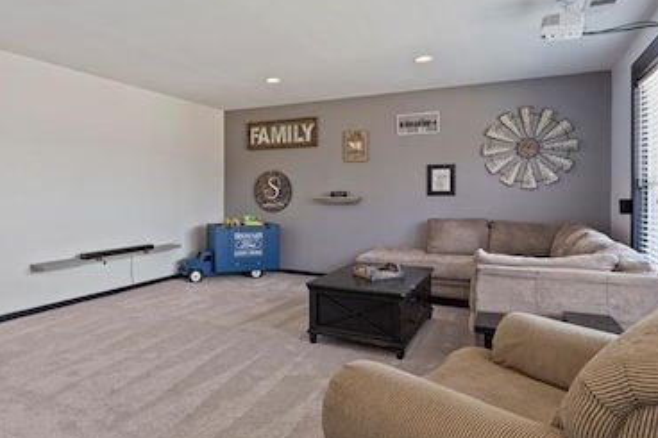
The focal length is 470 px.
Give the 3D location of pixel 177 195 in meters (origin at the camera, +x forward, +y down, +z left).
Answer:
(5.87, -0.31, 1.99)

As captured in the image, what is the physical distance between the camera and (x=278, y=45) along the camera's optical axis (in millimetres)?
3806

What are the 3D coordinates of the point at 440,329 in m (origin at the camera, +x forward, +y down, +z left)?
(4.10, 0.90, -0.87)

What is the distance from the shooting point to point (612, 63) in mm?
4920

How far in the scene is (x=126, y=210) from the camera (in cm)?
504

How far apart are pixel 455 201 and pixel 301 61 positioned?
8.23 feet

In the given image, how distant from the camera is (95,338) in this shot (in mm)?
3367

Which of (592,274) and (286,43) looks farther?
(286,43)

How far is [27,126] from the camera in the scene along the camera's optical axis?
386cm

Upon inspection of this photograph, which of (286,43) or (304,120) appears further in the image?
(304,120)

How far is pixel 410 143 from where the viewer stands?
19.2 ft

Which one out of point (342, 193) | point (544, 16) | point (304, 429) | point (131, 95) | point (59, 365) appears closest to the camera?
point (304, 429)

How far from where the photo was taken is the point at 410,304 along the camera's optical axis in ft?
11.9

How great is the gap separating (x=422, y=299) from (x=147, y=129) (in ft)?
11.8

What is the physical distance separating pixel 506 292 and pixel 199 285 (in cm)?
348

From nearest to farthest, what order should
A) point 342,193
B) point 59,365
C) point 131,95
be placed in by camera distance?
point 59,365 < point 131,95 < point 342,193

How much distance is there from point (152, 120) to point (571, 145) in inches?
181

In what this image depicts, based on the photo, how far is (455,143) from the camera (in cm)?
566

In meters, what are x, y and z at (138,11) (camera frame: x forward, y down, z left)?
(2.92, -1.39, 1.28)

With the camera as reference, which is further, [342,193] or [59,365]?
[342,193]

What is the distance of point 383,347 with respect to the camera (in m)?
3.51

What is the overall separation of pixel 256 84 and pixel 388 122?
5.66ft

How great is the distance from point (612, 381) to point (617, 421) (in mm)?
72
